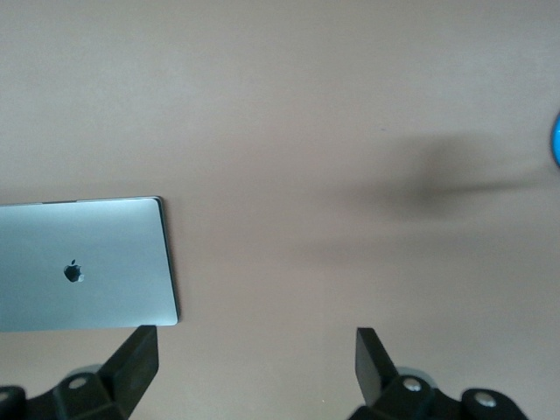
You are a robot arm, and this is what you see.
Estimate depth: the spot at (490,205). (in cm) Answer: ~50.4 centimeters
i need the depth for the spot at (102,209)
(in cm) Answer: ~49.8 centimeters
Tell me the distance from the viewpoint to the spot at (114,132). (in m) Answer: ~0.481 meters
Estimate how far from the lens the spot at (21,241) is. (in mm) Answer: ~512 millimeters
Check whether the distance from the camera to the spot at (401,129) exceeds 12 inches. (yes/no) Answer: yes
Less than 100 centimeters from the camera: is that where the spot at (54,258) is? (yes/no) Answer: yes
